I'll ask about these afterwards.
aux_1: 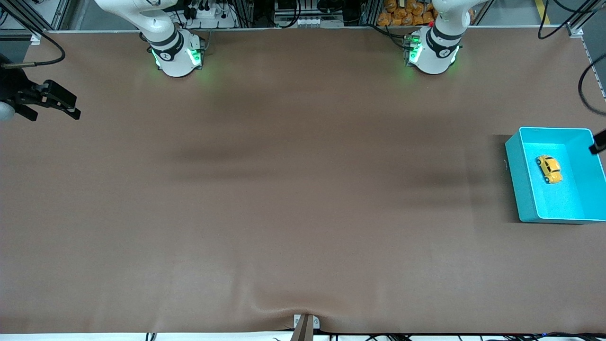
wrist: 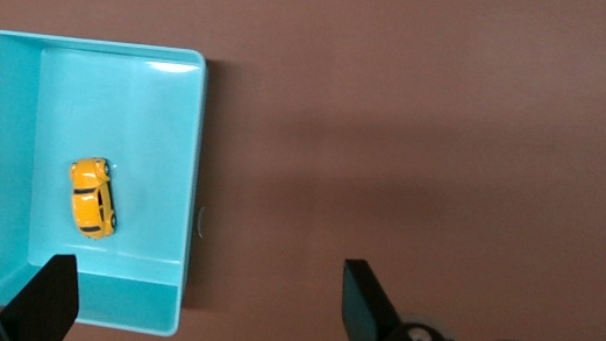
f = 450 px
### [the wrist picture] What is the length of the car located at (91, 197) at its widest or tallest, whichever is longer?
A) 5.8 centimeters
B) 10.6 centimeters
B

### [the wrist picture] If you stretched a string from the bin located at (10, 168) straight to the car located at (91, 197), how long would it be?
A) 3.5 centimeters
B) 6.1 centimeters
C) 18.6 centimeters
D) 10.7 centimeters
D

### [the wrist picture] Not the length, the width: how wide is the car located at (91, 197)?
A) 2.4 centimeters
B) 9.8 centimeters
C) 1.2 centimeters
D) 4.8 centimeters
D

